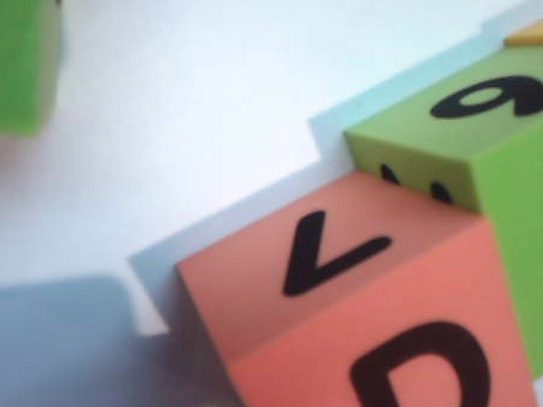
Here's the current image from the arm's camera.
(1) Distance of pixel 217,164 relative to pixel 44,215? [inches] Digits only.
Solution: 1.5
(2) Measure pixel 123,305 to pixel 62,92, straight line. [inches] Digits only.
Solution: 1.9
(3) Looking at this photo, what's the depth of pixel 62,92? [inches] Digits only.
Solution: 4.4
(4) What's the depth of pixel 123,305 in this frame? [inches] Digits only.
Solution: 4.9
